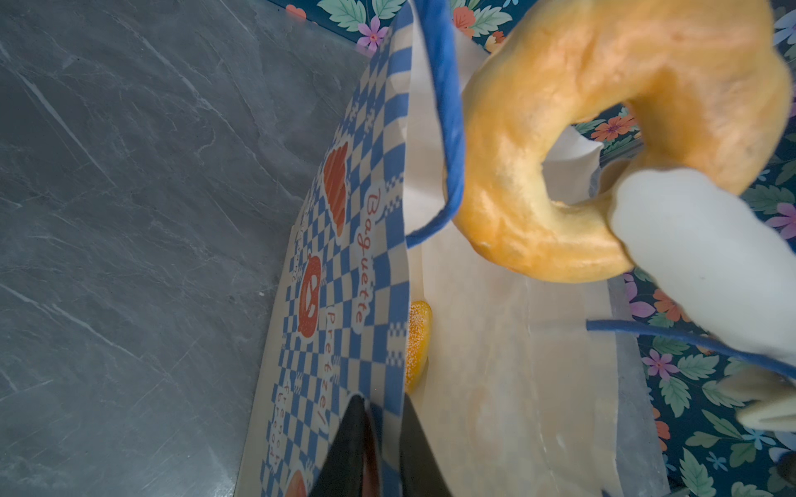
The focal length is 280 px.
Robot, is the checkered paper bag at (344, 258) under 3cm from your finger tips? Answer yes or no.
No

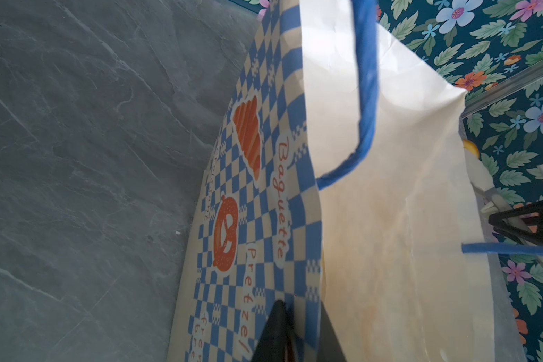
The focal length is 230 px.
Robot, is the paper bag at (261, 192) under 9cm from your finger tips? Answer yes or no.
Yes

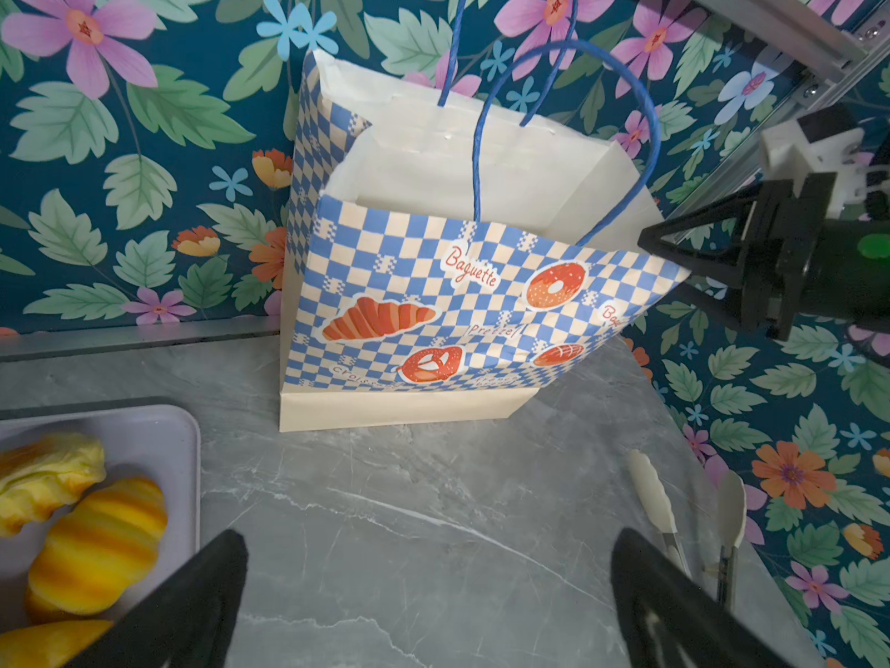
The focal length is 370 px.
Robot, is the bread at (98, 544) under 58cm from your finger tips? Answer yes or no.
Yes

